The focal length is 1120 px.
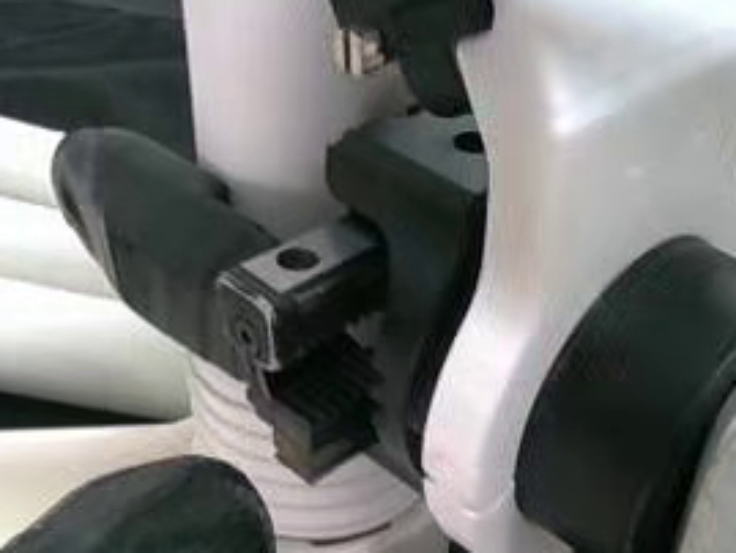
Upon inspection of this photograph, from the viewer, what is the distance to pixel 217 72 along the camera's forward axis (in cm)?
17.2

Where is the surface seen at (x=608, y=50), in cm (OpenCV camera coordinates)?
(2.7, -2.5, 12.4)

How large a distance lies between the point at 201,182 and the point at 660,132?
7.6 cm

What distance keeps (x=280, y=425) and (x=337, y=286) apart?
2.5 centimetres

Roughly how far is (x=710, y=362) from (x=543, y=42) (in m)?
0.04

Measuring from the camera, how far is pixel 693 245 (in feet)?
0.47

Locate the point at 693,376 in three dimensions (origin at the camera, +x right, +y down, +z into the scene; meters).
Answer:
(0.039, 0.012, 0.130)

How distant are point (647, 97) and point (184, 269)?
7.2cm

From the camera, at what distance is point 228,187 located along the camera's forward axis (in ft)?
0.60

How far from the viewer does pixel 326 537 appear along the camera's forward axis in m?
0.21

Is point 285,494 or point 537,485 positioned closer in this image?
point 537,485

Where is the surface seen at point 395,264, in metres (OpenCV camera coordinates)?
(0.004, -0.001, 0.156)

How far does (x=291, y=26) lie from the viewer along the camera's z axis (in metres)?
0.16

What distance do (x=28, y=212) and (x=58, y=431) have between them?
8.2 cm

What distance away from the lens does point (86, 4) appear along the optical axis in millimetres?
477

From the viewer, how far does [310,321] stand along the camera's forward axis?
152 mm

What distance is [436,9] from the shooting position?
123 mm

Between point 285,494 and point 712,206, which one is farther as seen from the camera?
point 285,494

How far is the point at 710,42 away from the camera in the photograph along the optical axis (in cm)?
13.4

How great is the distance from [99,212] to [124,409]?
0.299 ft

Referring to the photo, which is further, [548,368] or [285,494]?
[285,494]
